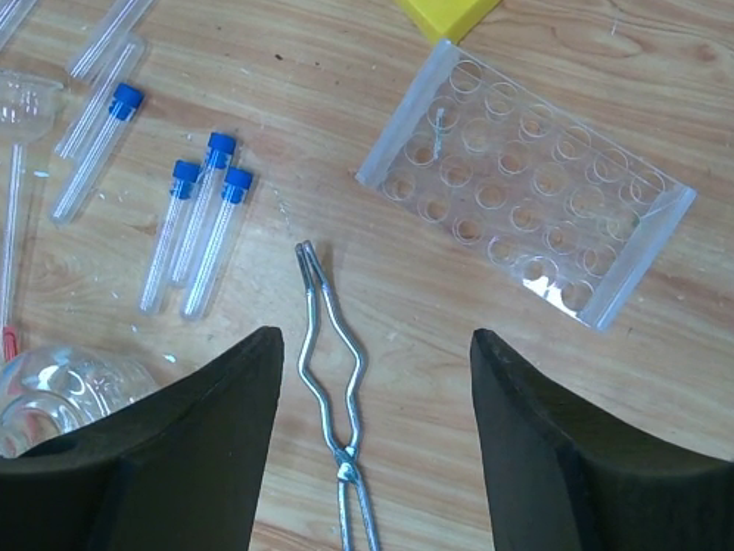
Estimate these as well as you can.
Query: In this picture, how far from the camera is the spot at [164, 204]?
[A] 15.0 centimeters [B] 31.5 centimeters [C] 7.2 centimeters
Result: B
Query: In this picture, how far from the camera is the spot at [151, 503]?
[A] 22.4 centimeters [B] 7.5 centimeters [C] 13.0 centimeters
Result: B
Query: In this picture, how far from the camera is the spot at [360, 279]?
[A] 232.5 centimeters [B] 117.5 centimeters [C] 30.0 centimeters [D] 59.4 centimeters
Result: C
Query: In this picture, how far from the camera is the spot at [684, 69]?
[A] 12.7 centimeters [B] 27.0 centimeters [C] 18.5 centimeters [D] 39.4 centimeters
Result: B
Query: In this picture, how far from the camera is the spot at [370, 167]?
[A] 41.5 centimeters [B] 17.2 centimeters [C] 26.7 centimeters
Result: C
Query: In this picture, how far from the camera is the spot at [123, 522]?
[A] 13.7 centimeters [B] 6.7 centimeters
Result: B
